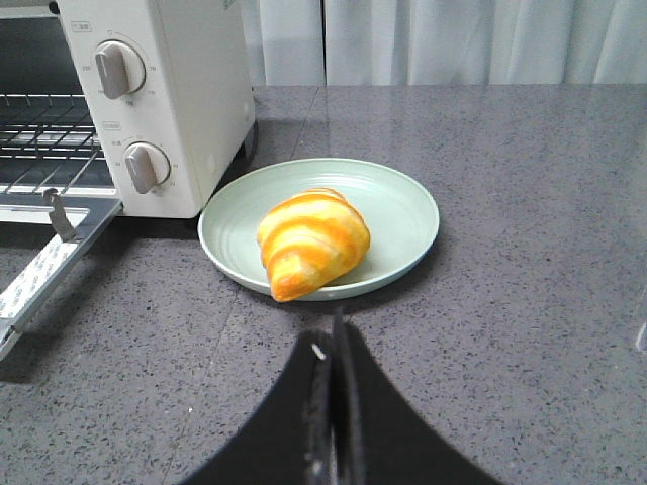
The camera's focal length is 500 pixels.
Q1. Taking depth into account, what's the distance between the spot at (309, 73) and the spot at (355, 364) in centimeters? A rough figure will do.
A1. Approximately 69 cm

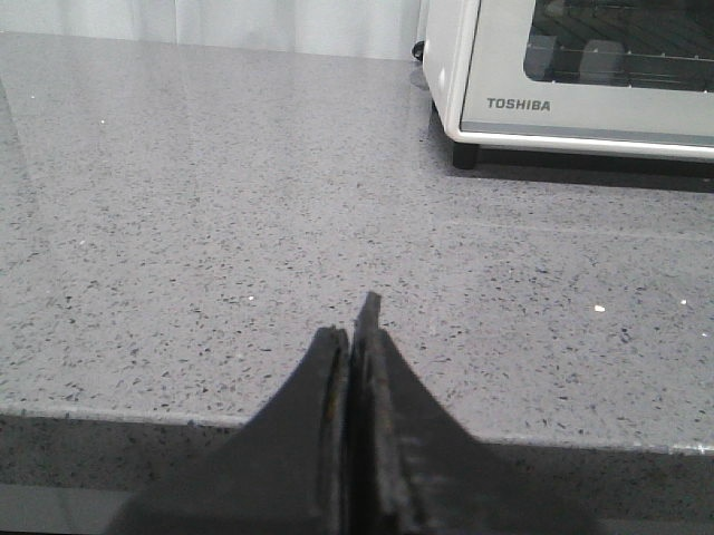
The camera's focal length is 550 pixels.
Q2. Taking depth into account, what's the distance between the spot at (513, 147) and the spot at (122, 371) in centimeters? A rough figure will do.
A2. Approximately 26 cm

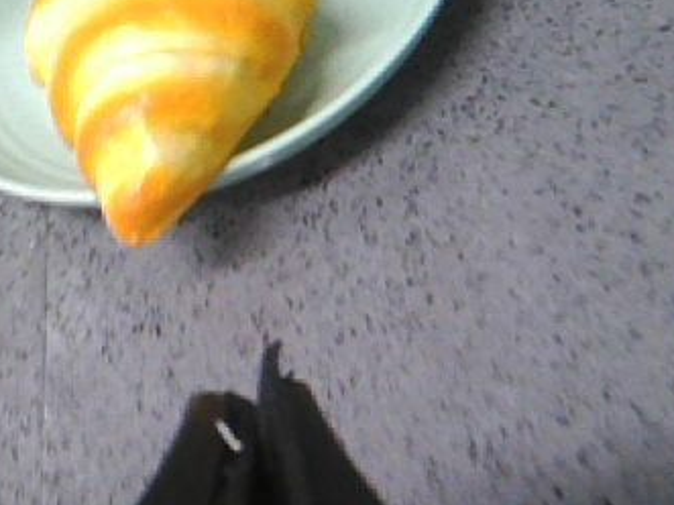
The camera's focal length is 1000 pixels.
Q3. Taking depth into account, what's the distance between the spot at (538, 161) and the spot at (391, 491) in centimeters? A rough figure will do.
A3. Approximately 9 cm

